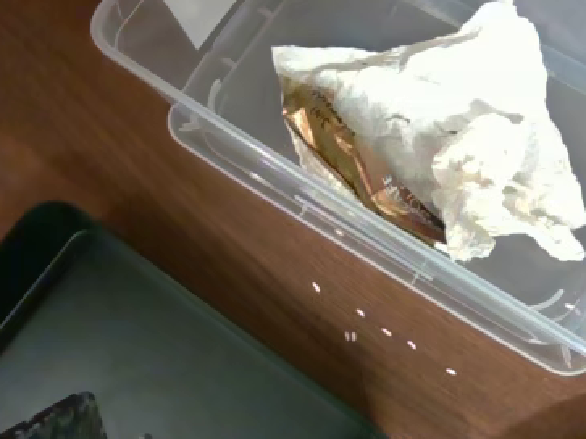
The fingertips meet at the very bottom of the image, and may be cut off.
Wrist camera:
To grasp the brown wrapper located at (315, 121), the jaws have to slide left.
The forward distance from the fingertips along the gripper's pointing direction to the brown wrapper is 10 inches.
